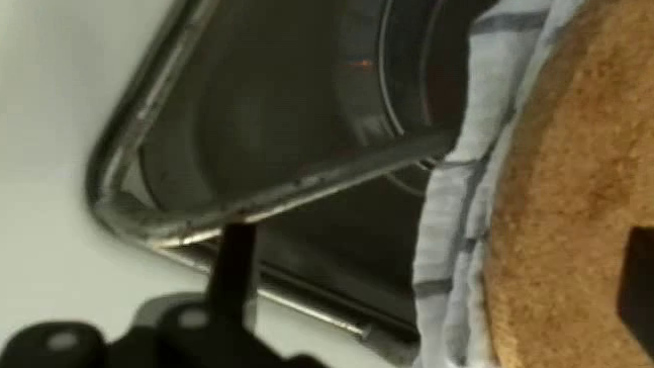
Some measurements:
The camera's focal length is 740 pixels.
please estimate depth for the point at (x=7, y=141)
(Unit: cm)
about 16.7 cm

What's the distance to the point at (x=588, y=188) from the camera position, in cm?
about 17.3 cm

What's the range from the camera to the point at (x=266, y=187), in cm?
about 21.3 cm

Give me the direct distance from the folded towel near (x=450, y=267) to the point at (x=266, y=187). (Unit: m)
about 0.059 m

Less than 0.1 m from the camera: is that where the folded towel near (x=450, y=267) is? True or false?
false

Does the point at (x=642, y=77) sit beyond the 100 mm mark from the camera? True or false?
true

